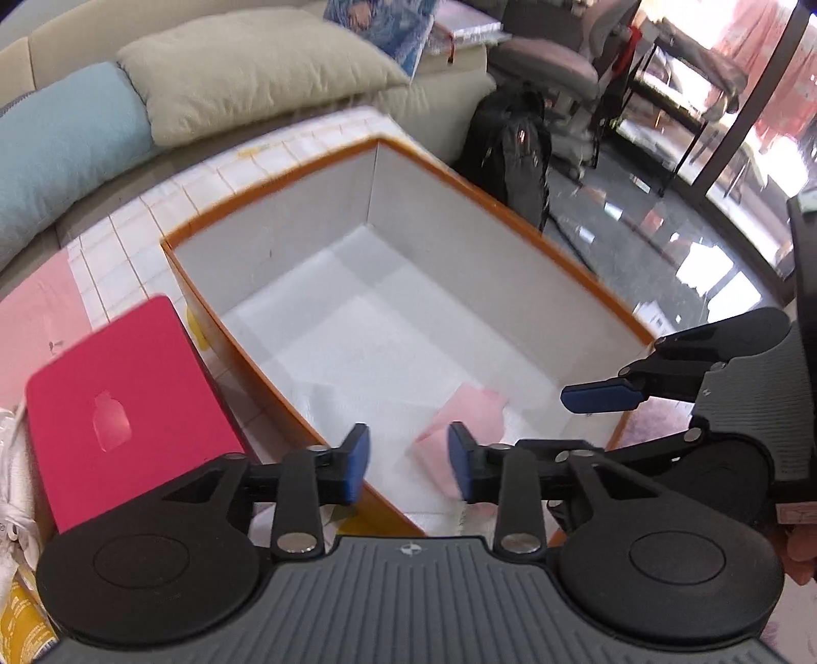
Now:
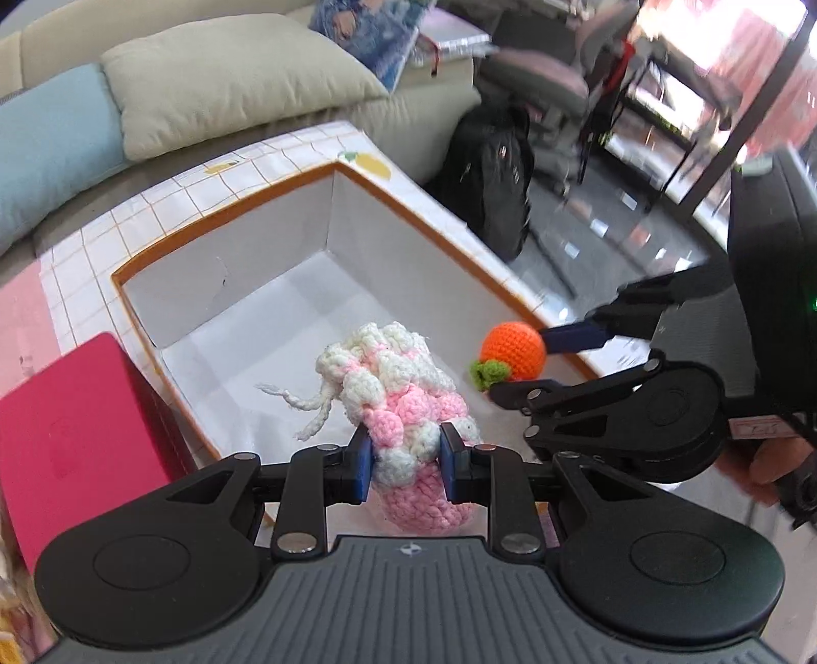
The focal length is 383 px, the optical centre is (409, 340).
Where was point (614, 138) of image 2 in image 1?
[624, 122]
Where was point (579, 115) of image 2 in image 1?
[591, 100]
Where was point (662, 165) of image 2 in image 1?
[673, 147]
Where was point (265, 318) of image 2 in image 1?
[312, 291]
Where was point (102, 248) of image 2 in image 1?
[133, 232]
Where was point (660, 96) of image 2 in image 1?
[667, 79]
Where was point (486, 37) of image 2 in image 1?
[498, 25]
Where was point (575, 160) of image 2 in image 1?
[588, 144]
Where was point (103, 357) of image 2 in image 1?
[158, 322]
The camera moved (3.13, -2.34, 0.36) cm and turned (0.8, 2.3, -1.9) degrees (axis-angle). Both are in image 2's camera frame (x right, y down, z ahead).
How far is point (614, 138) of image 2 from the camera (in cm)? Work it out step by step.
Same point in image 1: (624, 122)
Lens distortion: too large to triangulate
Estimated depth ~ 158.0 cm
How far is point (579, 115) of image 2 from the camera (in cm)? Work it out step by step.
Same point in image 1: (591, 100)
Lens distortion: too large to triangulate
Estimated depth ~ 114.3 cm
